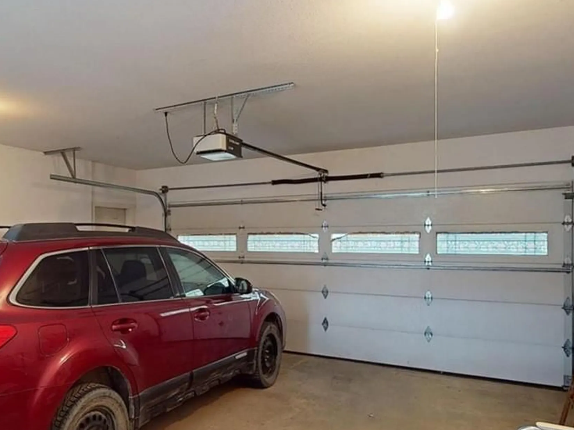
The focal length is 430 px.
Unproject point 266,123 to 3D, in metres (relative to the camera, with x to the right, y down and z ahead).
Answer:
(-0.30, -0.87, 4.38)

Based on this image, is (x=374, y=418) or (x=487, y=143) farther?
(x=487, y=143)

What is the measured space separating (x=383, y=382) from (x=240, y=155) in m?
2.97

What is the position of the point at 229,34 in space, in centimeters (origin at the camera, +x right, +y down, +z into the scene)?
(-36, -98, 245)

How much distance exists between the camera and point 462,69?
3.44 meters

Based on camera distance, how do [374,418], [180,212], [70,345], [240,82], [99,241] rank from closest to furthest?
[70,345], [99,241], [240,82], [374,418], [180,212]

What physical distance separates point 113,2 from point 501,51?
7.70 ft

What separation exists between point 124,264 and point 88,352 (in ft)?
2.26

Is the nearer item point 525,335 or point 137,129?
point 137,129

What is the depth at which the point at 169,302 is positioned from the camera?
9.49 ft

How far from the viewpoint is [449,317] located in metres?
5.65

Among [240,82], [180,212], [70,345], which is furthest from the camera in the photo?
[180,212]

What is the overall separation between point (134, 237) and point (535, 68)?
9.45 ft

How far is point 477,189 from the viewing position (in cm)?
559

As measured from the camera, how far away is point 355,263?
591 cm

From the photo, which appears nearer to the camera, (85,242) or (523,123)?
(85,242)

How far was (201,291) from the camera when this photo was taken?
338cm

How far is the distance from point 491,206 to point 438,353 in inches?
67.8

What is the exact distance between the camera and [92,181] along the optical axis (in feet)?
17.3

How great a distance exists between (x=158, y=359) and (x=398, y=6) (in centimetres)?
237

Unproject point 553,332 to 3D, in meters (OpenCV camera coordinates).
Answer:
(2.47, 1.23, 5.40)

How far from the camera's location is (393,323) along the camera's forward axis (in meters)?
5.78

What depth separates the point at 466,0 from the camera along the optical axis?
8.05 feet
